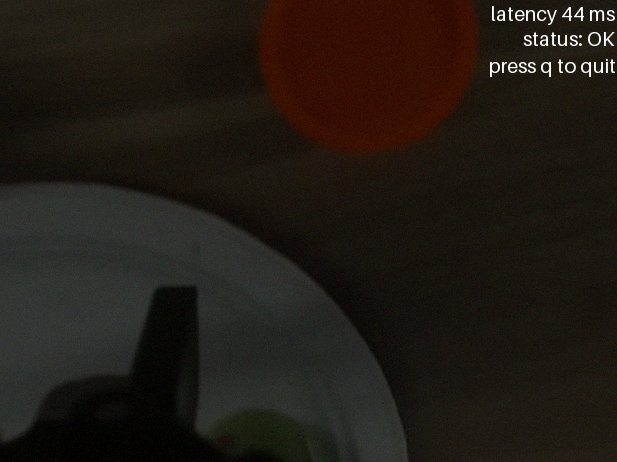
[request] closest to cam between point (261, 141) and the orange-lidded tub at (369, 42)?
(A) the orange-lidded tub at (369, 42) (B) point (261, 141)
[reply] A
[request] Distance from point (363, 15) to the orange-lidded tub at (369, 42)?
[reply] 0.3 inches
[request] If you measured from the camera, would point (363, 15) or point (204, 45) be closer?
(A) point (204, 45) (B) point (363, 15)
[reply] B
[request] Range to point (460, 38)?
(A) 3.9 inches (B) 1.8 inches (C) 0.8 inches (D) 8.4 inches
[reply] D
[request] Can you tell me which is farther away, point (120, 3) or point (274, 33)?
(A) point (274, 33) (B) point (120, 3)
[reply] B
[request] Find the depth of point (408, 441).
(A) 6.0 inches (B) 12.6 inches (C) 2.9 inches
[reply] B
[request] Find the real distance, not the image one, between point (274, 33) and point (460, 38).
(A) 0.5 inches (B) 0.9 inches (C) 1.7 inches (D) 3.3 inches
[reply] C
